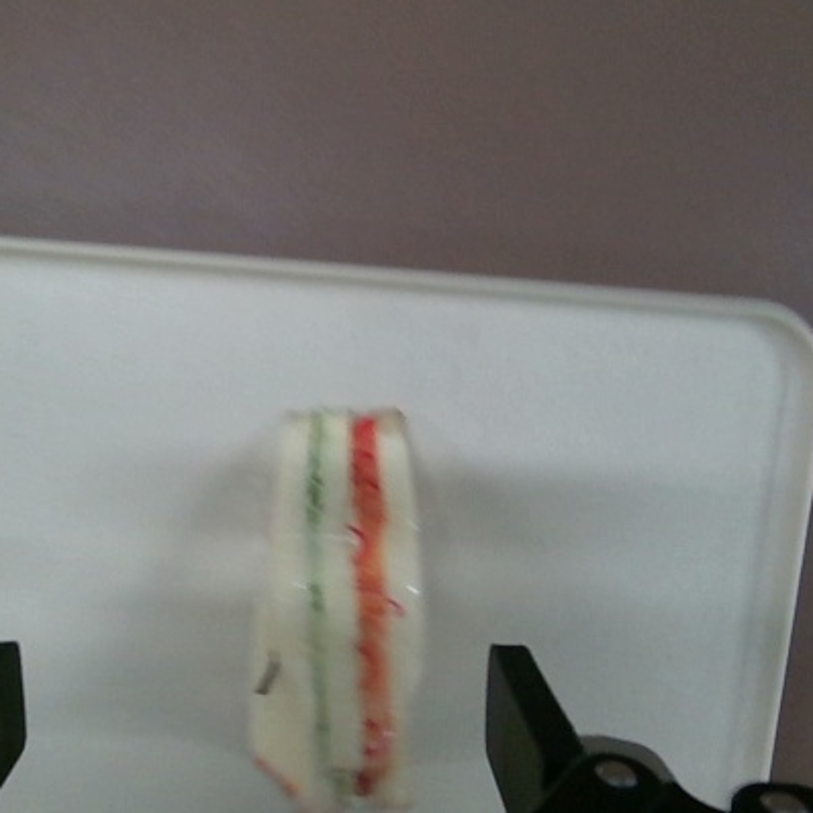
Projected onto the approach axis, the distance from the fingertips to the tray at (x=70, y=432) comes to 15.9 centimeters.
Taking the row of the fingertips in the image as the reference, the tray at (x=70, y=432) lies above it.
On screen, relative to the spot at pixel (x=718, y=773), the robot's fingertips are higher.
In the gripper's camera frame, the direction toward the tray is up.
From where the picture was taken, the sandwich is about 27.1 centimeters away.
